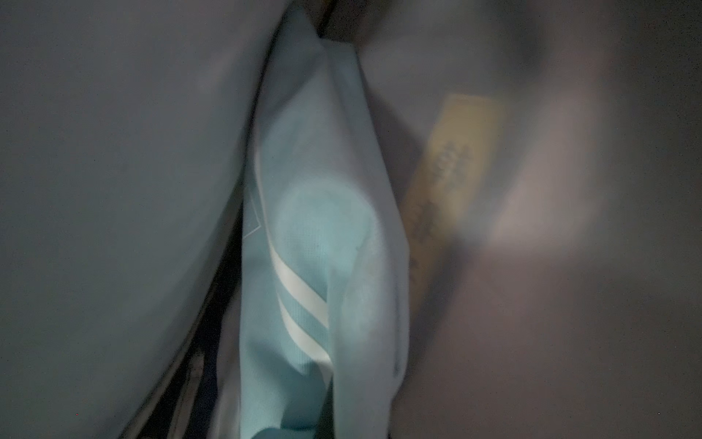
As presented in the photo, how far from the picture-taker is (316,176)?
79 mm

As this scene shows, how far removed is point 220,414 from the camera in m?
0.147

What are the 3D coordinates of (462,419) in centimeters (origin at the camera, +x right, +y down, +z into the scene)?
(2.9, 4.8, 6.3)

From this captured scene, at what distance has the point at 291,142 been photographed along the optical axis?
0.086 m

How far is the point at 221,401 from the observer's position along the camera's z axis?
0.490 feet

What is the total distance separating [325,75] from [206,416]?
193mm

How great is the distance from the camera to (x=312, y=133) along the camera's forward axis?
0.084m

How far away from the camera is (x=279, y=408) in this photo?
0.249 ft

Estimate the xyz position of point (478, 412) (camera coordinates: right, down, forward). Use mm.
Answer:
(40, 55, 75)

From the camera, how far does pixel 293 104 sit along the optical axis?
90 mm

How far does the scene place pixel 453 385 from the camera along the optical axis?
81mm

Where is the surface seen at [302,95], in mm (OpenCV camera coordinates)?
(-17, -43, 90)

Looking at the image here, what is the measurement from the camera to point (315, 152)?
0.081 metres
